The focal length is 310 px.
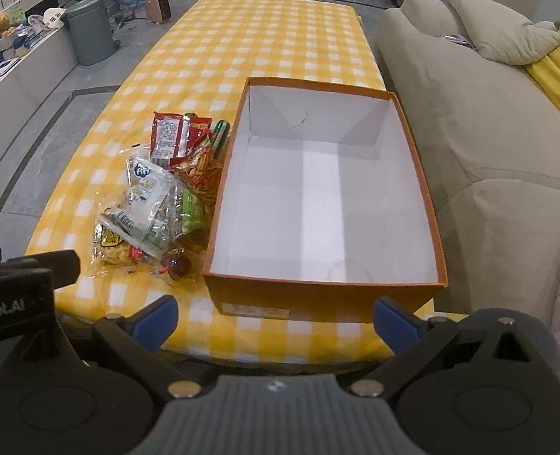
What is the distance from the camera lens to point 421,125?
735mm

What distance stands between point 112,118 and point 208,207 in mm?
333

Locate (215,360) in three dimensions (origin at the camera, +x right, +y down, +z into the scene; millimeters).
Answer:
(-75, 156, 336)

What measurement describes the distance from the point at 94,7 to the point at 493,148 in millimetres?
1904

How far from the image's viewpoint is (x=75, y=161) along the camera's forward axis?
1.513 feet

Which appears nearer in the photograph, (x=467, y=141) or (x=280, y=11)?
(x=467, y=141)

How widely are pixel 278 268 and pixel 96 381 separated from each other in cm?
32.2

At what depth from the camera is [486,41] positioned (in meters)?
0.759

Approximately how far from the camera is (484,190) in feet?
1.650

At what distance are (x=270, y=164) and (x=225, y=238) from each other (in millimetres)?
174

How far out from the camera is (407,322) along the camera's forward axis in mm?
103

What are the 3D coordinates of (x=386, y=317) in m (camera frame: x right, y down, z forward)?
(0.044, 0.037, 0.119)

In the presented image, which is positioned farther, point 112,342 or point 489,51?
point 489,51

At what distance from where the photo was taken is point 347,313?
12.09 inches

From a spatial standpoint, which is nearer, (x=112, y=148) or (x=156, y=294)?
(x=156, y=294)

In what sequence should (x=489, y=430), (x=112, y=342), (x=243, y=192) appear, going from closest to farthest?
(x=489, y=430) → (x=112, y=342) → (x=243, y=192)

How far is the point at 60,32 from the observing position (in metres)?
1.154

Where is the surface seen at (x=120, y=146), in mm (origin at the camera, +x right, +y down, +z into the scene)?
(-274, -139, 474)

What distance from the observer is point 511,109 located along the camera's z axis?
1.973 ft

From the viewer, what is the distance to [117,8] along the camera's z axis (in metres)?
1.913

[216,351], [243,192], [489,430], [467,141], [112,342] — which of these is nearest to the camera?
[489,430]

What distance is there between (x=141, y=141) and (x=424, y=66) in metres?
0.782

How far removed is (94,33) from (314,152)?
1683mm
